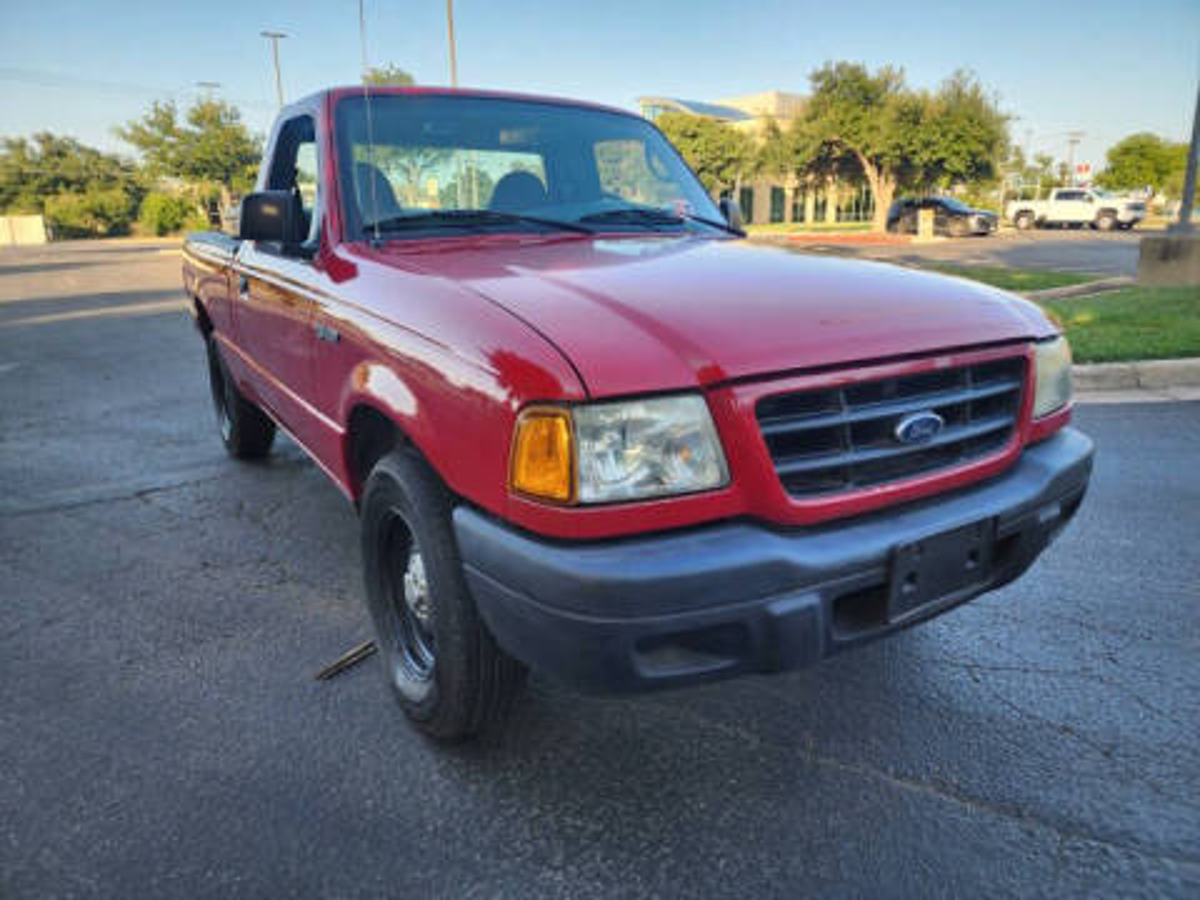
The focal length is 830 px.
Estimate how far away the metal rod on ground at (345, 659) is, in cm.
271.6
